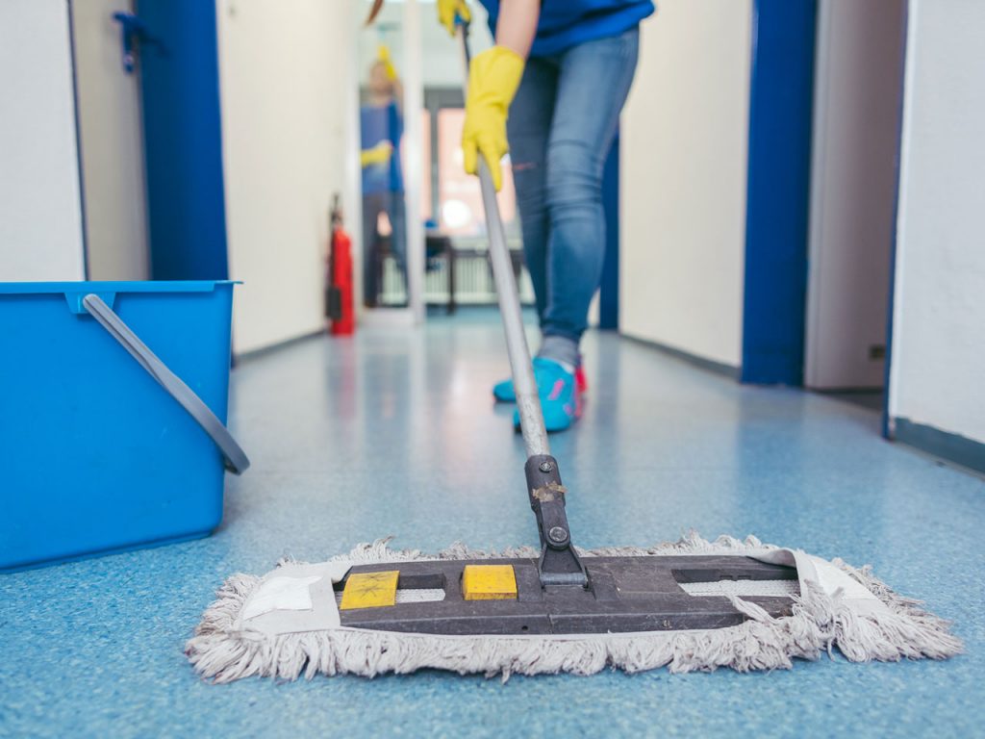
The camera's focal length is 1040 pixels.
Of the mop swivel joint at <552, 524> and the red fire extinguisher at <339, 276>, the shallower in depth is the mop swivel joint.
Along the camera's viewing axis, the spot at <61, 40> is 4.2 feet out.
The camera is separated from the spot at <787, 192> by 7.0 feet.
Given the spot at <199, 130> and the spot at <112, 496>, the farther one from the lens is the spot at <199, 130>.
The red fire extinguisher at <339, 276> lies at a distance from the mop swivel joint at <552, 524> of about 10.8 feet.
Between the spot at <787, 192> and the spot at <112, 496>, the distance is 5.1 feet.
